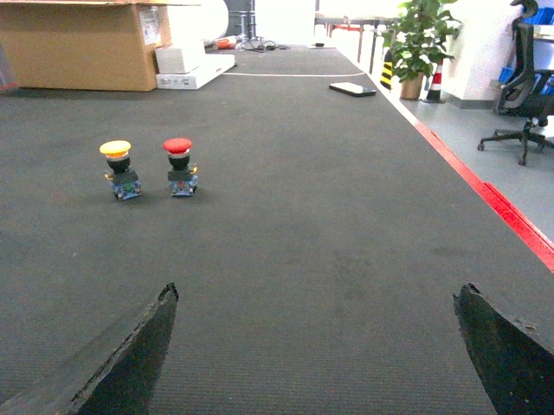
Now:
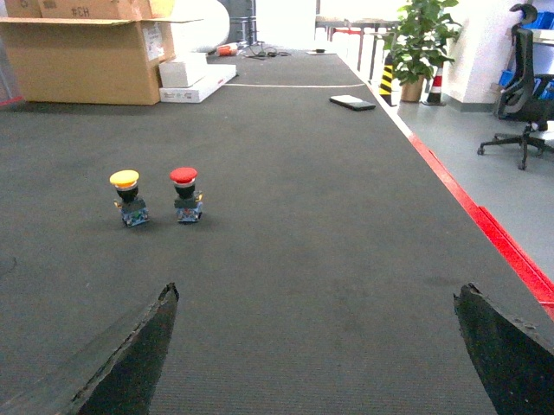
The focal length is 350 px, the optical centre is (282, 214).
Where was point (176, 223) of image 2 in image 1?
[169, 197]
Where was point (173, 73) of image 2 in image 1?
[170, 58]
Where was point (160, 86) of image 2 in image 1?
[157, 72]
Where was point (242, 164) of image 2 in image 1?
[240, 144]
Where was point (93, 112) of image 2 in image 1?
[87, 97]
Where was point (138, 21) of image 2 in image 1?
[134, 3]
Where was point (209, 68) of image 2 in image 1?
[207, 57]
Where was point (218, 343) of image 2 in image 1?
[211, 310]
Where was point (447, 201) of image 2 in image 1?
[451, 178]
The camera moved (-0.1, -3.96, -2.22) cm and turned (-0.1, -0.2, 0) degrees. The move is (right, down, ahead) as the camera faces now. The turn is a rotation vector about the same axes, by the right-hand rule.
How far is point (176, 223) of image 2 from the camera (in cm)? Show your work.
Match in image 1: (169, 197)
Lens distortion: small
Corrected for the turn = (169, 197) rotated by (0.1, 0.2, 0) degrees = (170, 196)
Parallax in y = 196 - 223 = -27 px
Pixels from centre = 196 - 214 = -18 px
Depth = (focal length * move down - pixels from centre * move ahead) / parallax = (350 * (-3.96) - (-18) * (-2.22)) / (-27) = (-1386 - 39.96) / (-27) = -1425.96 / (-27) = 52.8 cm
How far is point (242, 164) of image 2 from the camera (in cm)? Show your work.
Match in image 1: (240, 144)
Lens distortion: small
Corrected for the turn = (240, 144) rotated by (0.1, 0.2, 0) degrees = (241, 143)
Parallax in y = 143 - 164 = -21 px
Pixels from centre = 143 - 214 = -71 px
Depth = (focal length * move down - pixels from centre * move ahead) / parallax = (350 * (-3.96) - (-71) * (-2.22)) / (-21) = (-1386 - 157.62) / (-21) = -1543.62 / (-21) = 73.5 cm
